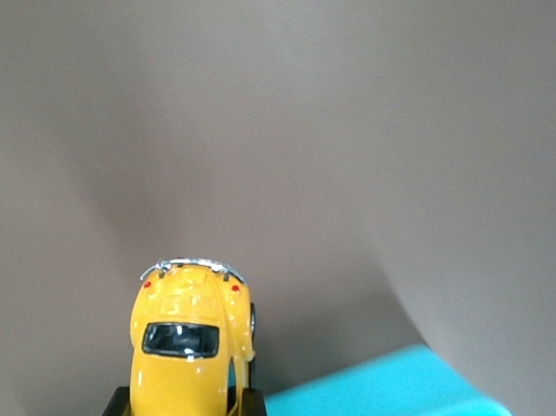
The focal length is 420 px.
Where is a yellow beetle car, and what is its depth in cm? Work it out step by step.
Pixel: (193, 312)
Endpoints: (131, 386), (242, 389)
Size in the image = sqrt((242 - 131)^2 + (389 - 386)^2) = 111 px
True size: about 4.0 cm
Depth = focal length * true size / size in the image = 420 * 4.0 / 111 = 15.1 cm
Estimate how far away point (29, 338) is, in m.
0.357
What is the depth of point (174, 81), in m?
0.300
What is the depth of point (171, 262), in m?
0.164
